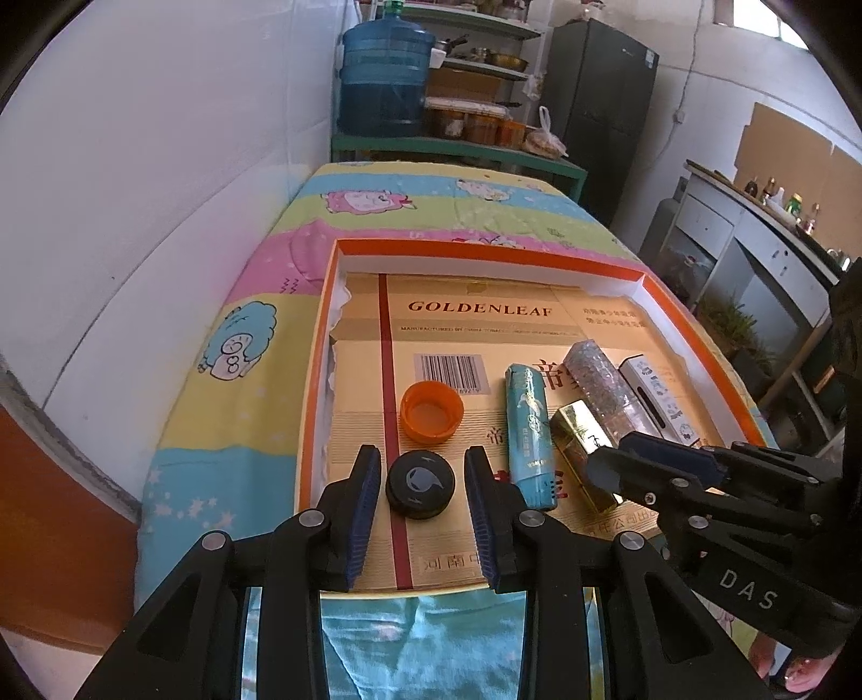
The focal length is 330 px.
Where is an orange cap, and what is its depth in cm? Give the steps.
Pixel: (432, 407)
Edge pixels: (400, 412), (463, 412)
Size in pixels = 463 - 400 = 63 px
True size ≈ 3.0 cm
Depth = focal length × true size / size in pixels = 330 × 3.0 / 63 = 15.7 cm
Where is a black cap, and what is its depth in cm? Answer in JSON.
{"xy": [420, 482], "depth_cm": 13.4}
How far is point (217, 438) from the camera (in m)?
0.14
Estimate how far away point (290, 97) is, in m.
0.32
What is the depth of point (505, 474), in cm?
15.3
